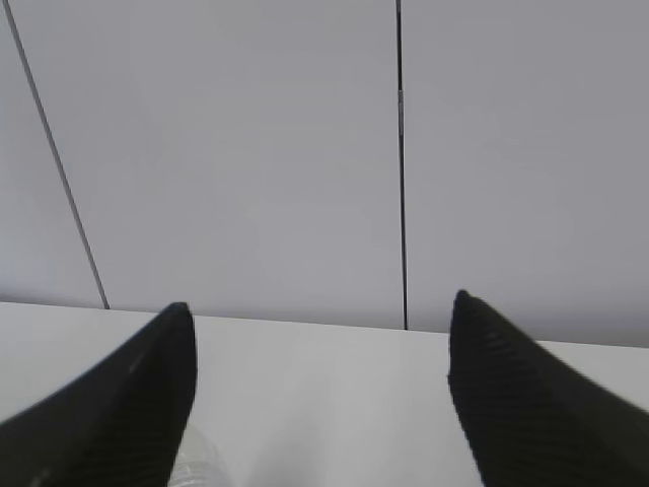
What is the distance between the camera and point <383, 136>? Measure in cm. Tell me briefly. -> That's 49.9 cm.
camera to point <251, 152> distance pls
Measure in cm. Tell me briefly. -> The camera is 53.9 cm from point <251, 152>.
Give the depth of point <476, 95> relative to the camera. Measure in cm. Tell me briefly. -> 46.1 cm or so.
From where the camera is, is point <489, 217> the more distant one compared to point <83, 237>? Answer yes or no. -> no
How far back from the lens is point <590, 288>? Measure in cm. Tell me briefly. -> Close to 54.0 cm.
Straight-line distance, point <489, 217> to point <476, 95>? Measure in cm. Tell me briefly. -> approx 13.1 cm
How far from the camera would you say point <538, 293> is? Measure in cm. Tell me briefly. -> Somewhere near 55.5 cm.
